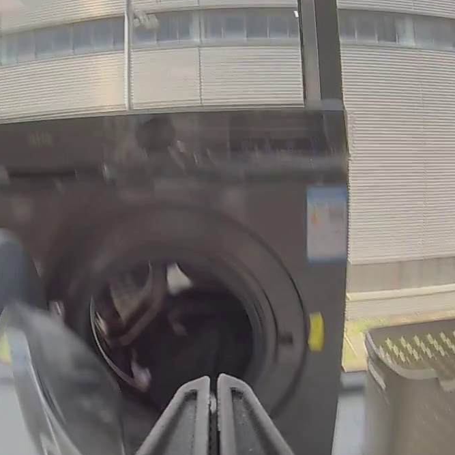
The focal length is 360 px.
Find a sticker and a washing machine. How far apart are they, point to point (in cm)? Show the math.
Sticker: at (327, 203), depth ≈ 52.5 cm
Washing machine: at (185, 240), depth ≈ 53.2 cm
Gap in the image plane ≈ 22.1 cm
Depth gap = 53.2 − 52.5 = 0.7 cm
Straight-line distance = √(gap in the image plane² + depth gap²) = √(22.1² + 0.7²) = 22.1 cm
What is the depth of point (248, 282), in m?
0.539
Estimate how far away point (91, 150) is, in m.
0.510
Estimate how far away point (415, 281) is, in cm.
105.5
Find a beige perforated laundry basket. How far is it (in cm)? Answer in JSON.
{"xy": [422, 426], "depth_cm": 58.0}
